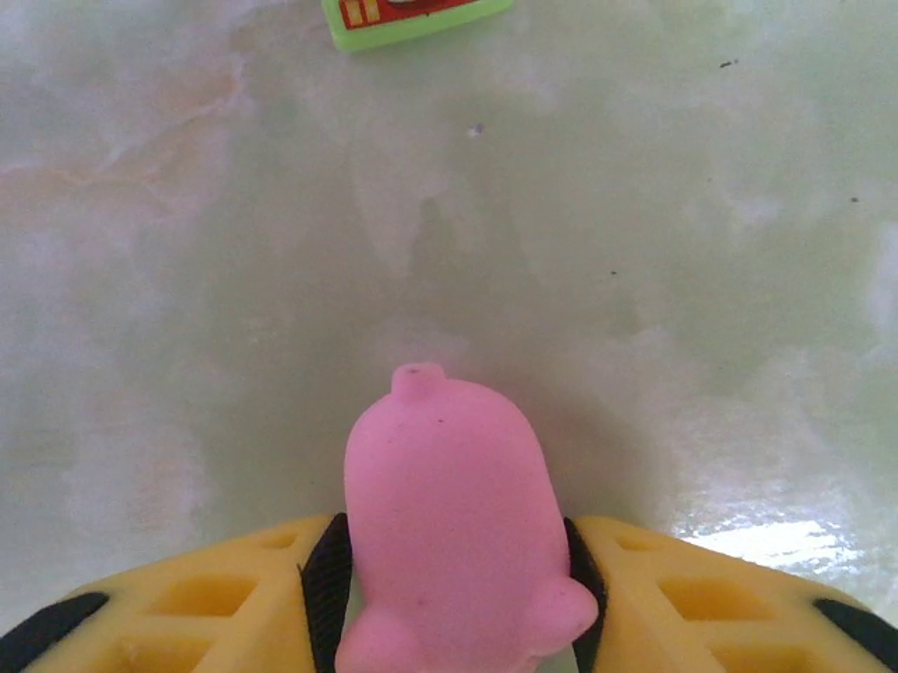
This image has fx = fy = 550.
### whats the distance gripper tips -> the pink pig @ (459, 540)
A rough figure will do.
roughly 2 cm

